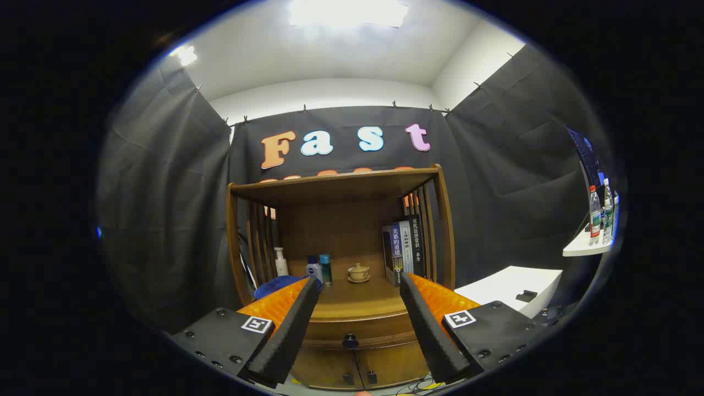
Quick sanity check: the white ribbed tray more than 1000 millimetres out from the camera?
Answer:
I don't see any white ribbed tray in this image.
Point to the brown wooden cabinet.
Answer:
column 341, row 242
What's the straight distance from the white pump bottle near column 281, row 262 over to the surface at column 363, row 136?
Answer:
1146 millimetres
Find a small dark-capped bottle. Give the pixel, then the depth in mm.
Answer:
column 313, row 269, 647 millimetres
